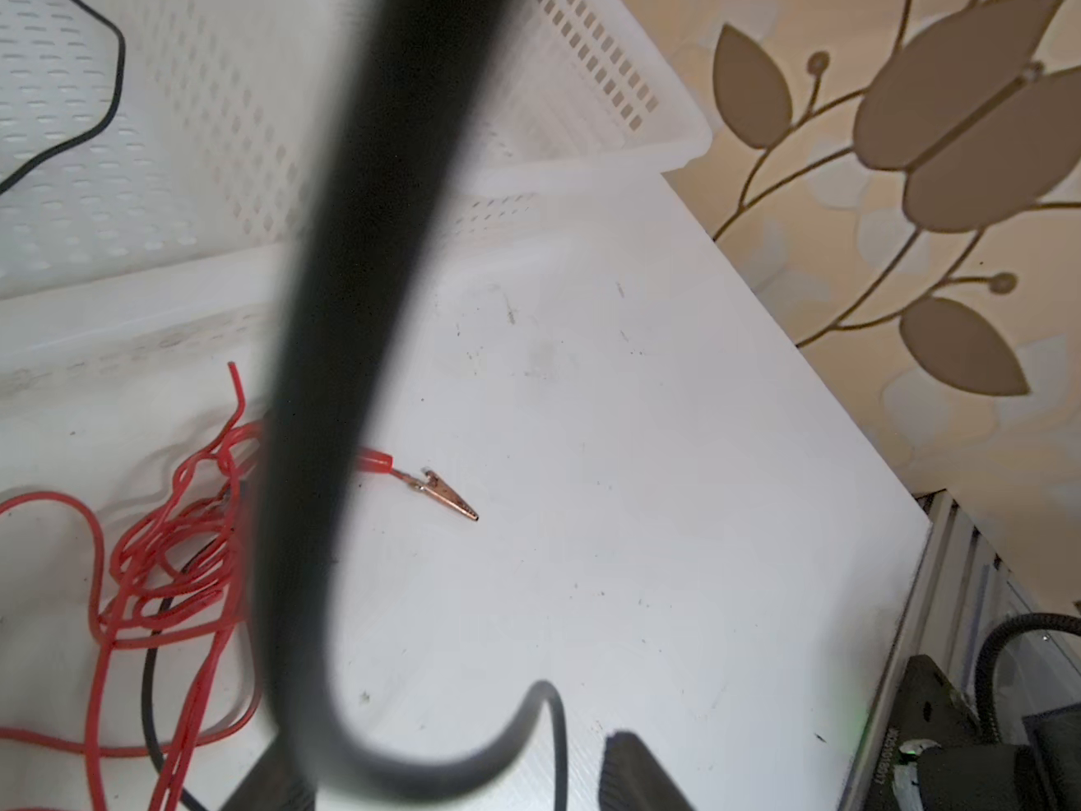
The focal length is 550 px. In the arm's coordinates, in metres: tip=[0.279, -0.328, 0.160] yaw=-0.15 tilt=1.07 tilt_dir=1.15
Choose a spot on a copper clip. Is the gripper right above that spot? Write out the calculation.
Copper clip: at (436, 487)
Where the gripper would land: (283, 791)
Error right in the image ≈ 0.055 m
Error up in the image ≈ 0.125 m
Image right, in the arm's axes = (cos(yaw), sin(yaw)) = (cos(-0.15), sin(-0.15)) = (0.989, -0.149)
Image up, in the arm's axes = (-sin(yaw), cos(yaw)) = (0.149, 0.989)
Move = error right · image right + error up · image up = 0.055 · (0.989, -0.149) + 0.125 · (0.149, 0.989) = (0.073, 0.115) m
Target = tip + move = (0.279, -0.328) + (0.073, 0.115) = (0.352, -0.213) m
Length of the move = √(0.073² + 0.115²) = 0.136 m
Lined up (within 0.02 m)? 0.136 ≥ 0.02, so no
